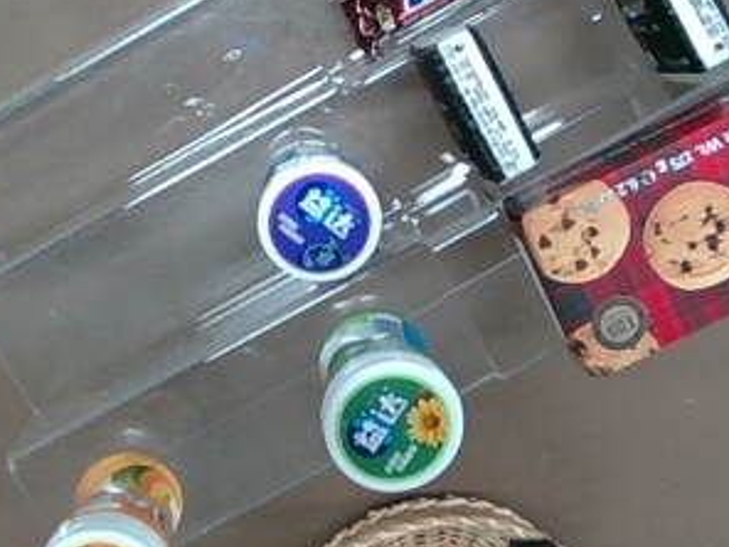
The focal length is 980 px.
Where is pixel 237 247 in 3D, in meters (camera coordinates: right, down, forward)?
(-0.076, -0.016, 0.581)

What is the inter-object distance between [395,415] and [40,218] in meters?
0.292

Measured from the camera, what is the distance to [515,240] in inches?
17.56

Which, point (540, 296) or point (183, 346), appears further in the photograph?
point (183, 346)

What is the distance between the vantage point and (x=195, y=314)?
58.5cm

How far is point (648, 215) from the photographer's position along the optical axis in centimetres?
42.1

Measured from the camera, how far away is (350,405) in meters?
0.377

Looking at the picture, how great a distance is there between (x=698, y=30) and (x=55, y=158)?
35.2 centimetres

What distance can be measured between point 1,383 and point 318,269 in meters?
0.296

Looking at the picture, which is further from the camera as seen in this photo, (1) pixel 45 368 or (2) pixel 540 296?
(1) pixel 45 368

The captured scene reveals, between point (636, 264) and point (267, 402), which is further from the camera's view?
point (267, 402)

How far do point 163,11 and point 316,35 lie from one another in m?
0.089

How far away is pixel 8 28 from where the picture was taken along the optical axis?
21.35 inches

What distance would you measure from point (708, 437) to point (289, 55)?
0.351 m

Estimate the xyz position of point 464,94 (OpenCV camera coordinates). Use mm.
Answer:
(45, -81, 441)

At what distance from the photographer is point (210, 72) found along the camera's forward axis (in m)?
0.554

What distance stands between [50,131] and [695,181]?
0.352 m

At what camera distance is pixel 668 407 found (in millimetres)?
626

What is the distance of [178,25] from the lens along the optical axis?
54.6cm

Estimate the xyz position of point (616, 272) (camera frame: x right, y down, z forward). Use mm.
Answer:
(108, -1, 428)

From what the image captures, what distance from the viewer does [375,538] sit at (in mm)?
603
